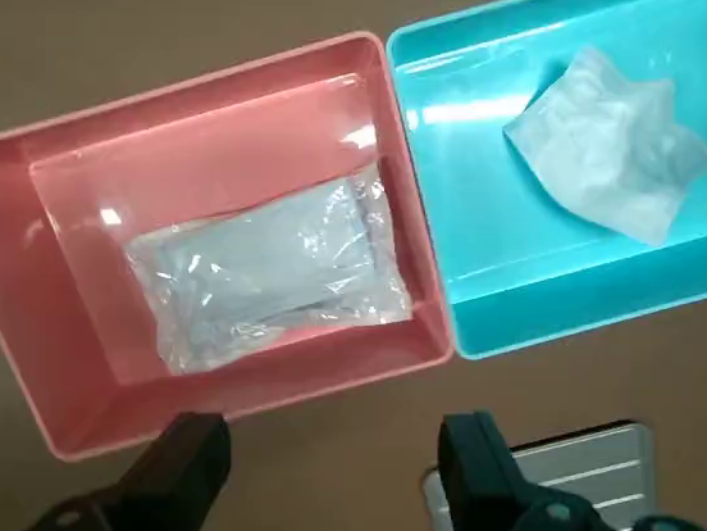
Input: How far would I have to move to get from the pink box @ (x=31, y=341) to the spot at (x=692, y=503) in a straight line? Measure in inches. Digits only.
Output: 25.6
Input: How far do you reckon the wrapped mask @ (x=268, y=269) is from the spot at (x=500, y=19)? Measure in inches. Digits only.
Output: 10.8
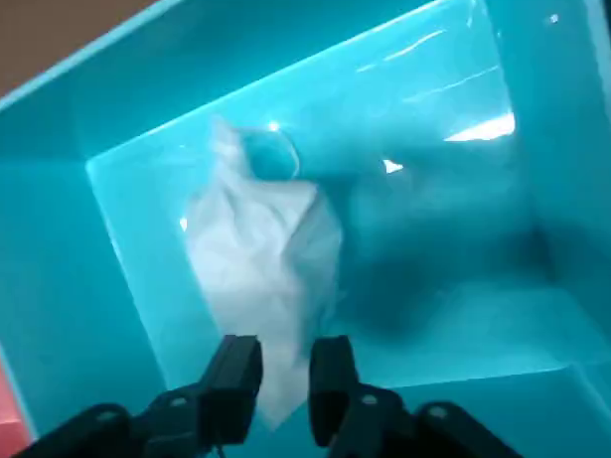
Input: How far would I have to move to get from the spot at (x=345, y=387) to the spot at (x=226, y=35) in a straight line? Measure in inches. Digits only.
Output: 6.7
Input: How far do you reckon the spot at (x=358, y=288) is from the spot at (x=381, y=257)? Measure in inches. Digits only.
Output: 1.0
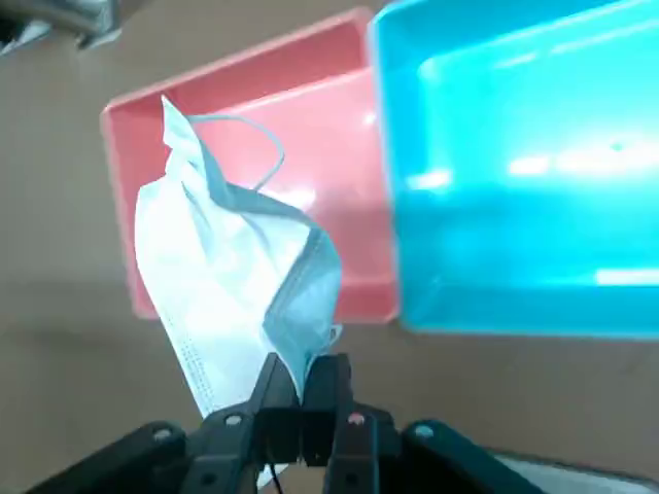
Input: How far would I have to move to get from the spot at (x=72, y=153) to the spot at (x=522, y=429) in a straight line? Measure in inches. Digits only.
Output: 29.4
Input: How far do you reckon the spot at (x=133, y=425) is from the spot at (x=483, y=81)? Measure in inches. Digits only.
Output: 28.8
